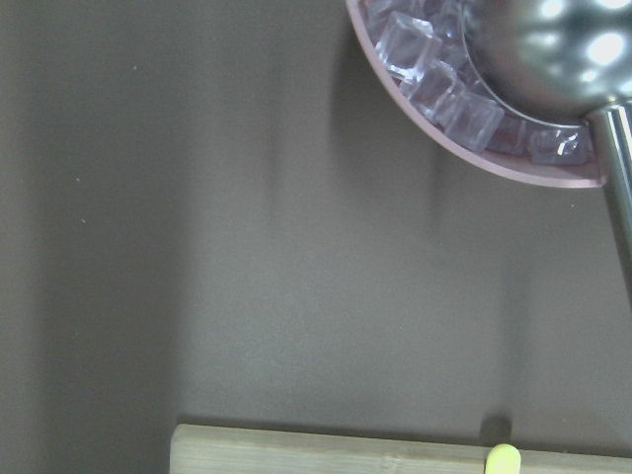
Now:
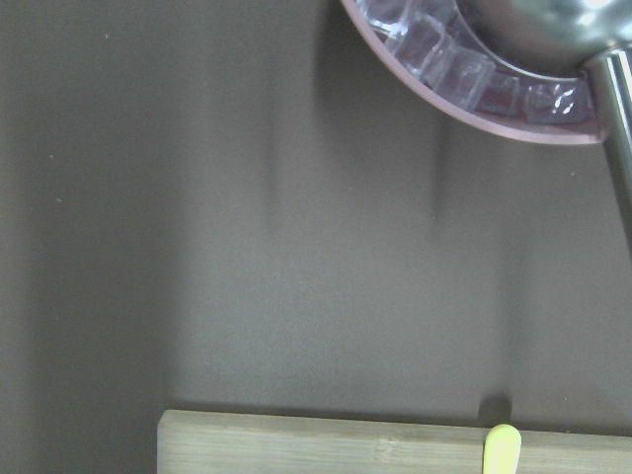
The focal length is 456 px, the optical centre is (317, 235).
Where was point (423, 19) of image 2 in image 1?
[437, 66]
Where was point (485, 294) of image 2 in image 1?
[488, 318]
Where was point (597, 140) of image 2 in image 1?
[598, 184]
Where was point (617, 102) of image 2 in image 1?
[617, 153]
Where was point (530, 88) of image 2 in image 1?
[536, 131]
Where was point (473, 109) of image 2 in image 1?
[483, 148]
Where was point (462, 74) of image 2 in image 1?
[472, 117]
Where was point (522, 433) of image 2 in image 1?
[522, 452]
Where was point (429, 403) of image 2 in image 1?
[432, 422]
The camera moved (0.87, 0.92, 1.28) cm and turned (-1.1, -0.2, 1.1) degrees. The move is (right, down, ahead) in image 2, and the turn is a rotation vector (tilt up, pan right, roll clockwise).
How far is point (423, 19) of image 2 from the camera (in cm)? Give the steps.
In image 1: (437, 66)
Lens distortion: small
Corrected for the turn = (437, 66) rotated by (1.1, 0.2, -1.1) degrees = (436, 53)
Shift in y = 53 - 19 = 34 px
Pixels from centre = 53 - 235 = -182 px
Depth = (focal length * move down - pixels from centre * move ahead) / shift = (456 * 0.92 - (-182) * 1.28) / 34 = (419.52 - (-232.96)) / 34 = 652.48 / 34 = 19.2 cm
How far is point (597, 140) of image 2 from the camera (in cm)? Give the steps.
In image 1: (598, 184)
Lens distortion: small
Corrected for the turn = (598, 184) rotated by (1.1, 0.2, -1.1) degrees = (600, 170)
Shift in y = 170 - 140 = 30 px
Pixels from centre = 170 - 235 = -65 px
Depth = (focal length * move down - pixels from centre * move ahead) / shift = (456 * 0.92 - (-65) * 1.28) / 30 = (419.52 - (-83.2)) / 30 = 502.72 / 30 = 16.8 cm
